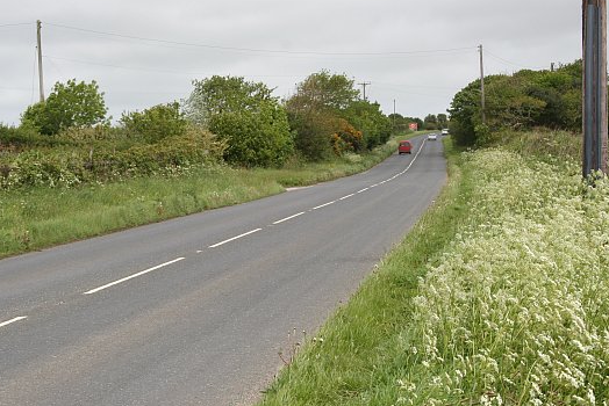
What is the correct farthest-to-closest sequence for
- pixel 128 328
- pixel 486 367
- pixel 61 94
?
pixel 61 94 → pixel 128 328 → pixel 486 367

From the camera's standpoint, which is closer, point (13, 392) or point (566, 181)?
point (13, 392)

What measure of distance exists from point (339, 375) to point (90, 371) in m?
2.38

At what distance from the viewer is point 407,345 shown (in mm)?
6102

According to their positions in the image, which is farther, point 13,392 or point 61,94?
point 61,94

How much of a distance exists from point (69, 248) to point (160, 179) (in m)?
12.1

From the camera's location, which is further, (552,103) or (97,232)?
(552,103)

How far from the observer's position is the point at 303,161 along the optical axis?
55.8 metres

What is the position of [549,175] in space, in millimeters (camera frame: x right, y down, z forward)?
(5358, -598, 16222)

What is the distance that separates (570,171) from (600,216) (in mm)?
6774

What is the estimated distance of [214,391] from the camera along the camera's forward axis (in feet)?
19.8

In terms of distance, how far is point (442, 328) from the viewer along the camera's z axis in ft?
18.5

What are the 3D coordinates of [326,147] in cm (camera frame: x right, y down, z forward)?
(174, -449, 5962)

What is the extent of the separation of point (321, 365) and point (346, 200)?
22157 millimetres

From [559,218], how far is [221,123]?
38.9 meters

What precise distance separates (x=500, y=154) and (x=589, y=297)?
3012cm

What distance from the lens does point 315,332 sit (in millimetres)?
7743

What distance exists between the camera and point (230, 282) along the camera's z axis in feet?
36.2

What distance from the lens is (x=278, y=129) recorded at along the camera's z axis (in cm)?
4912

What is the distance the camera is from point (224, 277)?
11434 mm

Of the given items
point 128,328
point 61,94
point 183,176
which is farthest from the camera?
point 61,94

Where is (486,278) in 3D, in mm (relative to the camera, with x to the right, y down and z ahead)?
(1461, 613, 5923)

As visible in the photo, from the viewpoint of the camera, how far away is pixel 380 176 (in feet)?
163
